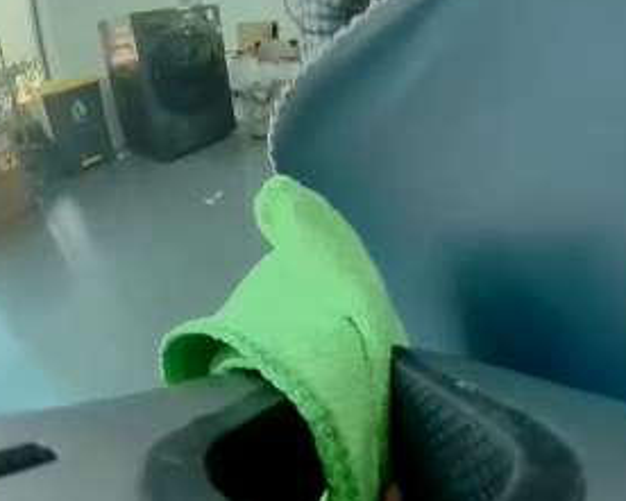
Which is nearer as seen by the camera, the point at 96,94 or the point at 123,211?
the point at 123,211

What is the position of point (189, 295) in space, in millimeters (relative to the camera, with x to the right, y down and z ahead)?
(-378, 144, 1056)

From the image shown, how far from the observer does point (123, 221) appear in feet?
4.704

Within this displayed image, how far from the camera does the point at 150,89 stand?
5.480ft

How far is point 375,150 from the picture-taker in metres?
0.167

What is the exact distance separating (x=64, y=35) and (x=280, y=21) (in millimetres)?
2190

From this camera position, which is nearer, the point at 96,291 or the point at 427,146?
the point at 427,146

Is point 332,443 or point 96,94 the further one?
point 96,94

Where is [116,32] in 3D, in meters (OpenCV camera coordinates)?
(-1.134, -1.131, 1.550)

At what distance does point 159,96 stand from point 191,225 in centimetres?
89.5

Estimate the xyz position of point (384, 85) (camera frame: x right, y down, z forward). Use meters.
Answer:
(0.034, -0.081, 0.151)

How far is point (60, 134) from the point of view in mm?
1723

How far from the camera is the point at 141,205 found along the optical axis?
153.3 centimetres

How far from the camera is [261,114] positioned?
2043 mm

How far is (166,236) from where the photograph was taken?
51.79 inches

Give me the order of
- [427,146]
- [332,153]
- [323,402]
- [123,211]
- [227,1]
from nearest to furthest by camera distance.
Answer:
1. [323,402]
2. [427,146]
3. [332,153]
4. [123,211]
5. [227,1]

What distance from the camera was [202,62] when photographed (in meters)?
1.823

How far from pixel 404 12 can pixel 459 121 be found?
6.1 cm

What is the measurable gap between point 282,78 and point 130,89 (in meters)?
1.137

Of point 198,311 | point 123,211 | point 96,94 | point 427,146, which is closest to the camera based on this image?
point 427,146

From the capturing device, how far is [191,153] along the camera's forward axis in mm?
2002

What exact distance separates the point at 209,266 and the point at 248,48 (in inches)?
107.70

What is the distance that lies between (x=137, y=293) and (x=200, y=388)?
3.705 feet
